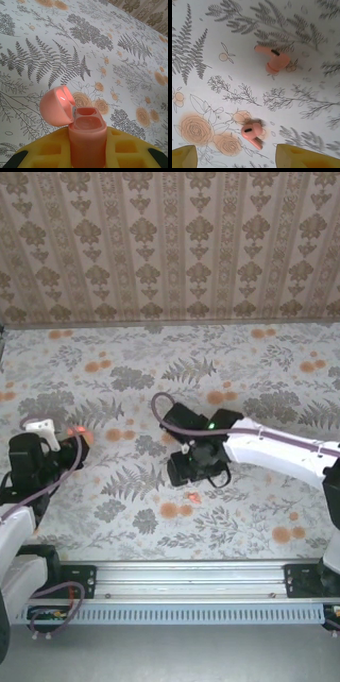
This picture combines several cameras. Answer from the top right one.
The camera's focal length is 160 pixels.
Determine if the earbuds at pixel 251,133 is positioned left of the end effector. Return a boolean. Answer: False
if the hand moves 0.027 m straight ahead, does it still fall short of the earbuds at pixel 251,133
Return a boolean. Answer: True
